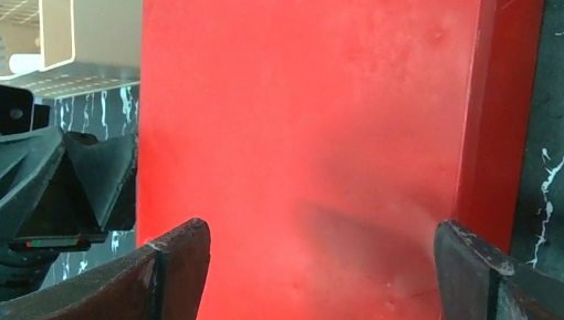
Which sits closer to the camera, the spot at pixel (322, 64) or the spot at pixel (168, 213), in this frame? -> the spot at pixel (322, 64)
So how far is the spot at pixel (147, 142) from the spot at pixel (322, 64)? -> 0.131 m
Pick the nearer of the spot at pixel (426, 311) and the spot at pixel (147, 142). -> the spot at pixel (426, 311)
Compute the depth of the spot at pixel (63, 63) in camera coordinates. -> 0.346 m
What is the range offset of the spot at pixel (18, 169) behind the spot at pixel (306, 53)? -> 0.115 m
